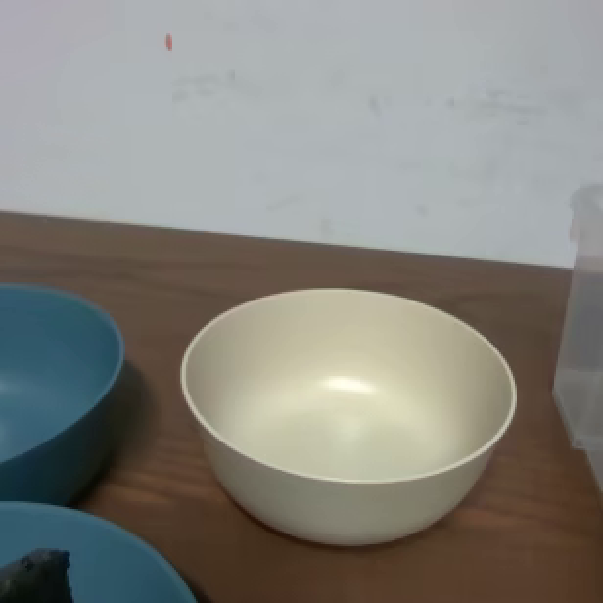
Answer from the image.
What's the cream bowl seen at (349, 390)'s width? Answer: The breadth of the cream bowl seen at (349, 390) is about 0.155 metres.
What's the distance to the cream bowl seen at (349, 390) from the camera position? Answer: The photo places the cream bowl seen at (349, 390) at a depth of 0.400 metres.
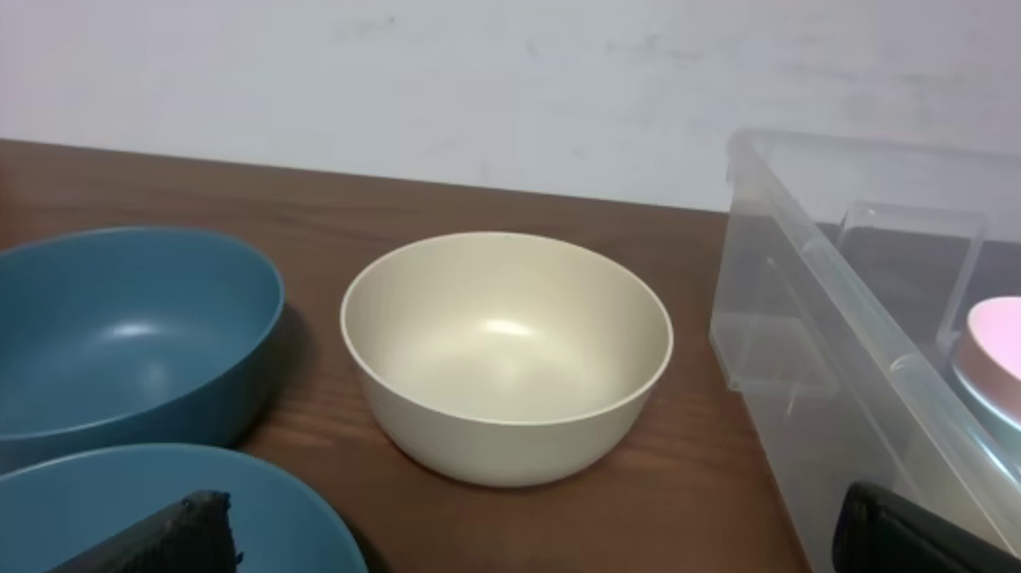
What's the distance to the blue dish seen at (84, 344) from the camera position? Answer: The photo places the blue dish seen at (84, 344) at a depth of 0.357 metres.
